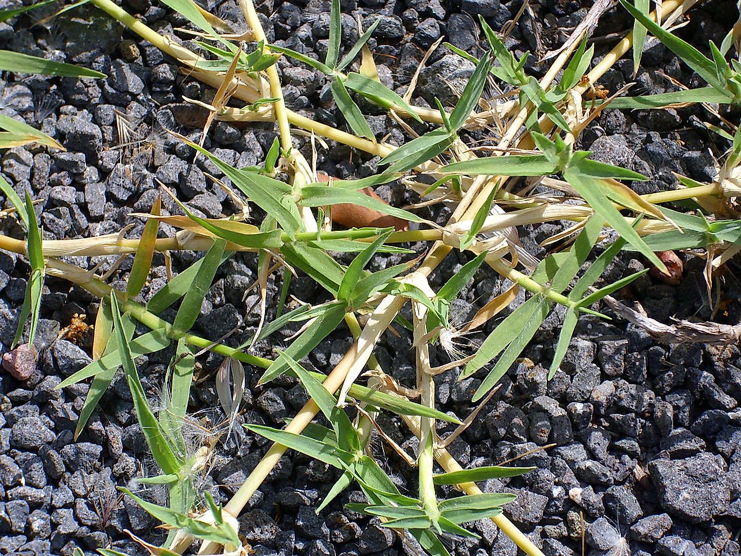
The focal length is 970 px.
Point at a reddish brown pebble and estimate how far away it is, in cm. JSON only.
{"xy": [363, 213], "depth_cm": 22.8}
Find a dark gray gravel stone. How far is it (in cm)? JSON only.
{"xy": [692, 486], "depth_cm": 21.4}
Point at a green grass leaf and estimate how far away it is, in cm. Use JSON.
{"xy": [140, 399], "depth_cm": 18.2}
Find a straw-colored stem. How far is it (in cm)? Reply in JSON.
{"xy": [310, 411], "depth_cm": 20.4}
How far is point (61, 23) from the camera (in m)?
0.240
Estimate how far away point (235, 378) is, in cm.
21.2
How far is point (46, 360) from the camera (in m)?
0.222
